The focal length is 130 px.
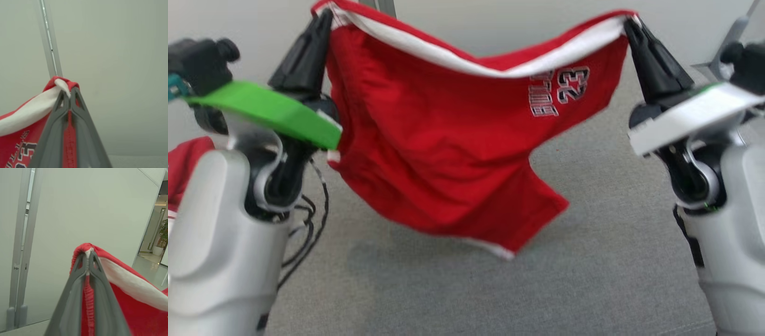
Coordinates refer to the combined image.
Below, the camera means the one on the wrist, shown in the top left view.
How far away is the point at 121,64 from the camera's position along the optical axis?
658 mm

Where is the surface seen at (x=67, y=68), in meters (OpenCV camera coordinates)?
(-0.088, -0.087, 0.701)

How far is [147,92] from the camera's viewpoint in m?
0.67

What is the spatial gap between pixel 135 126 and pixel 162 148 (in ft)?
0.60

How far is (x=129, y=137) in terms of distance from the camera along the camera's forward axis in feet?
2.45

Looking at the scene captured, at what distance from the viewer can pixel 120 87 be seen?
68.6 centimetres

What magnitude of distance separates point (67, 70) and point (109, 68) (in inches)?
8.71

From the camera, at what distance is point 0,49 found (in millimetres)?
726

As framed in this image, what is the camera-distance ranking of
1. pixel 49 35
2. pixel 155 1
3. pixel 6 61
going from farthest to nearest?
pixel 6 61 > pixel 49 35 > pixel 155 1

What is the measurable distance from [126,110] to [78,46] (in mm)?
414

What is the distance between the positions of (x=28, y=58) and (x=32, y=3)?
11.42 inches

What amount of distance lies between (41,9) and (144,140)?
887 millimetres

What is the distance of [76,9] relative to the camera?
62.1 cm

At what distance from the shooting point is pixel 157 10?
0.58 meters

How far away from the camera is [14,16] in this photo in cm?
66.6

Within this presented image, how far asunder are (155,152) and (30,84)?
796mm

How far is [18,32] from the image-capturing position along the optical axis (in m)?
0.69

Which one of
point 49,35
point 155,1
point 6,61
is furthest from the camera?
point 6,61

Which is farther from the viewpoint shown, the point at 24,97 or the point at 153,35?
the point at 24,97

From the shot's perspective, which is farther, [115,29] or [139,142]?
[139,142]

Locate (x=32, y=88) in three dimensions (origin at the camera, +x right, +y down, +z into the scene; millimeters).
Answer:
(-320, 27, 764)

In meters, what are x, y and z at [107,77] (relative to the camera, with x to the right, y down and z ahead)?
(0.119, -0.033, 0.682)

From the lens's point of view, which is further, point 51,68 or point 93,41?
point 51,68
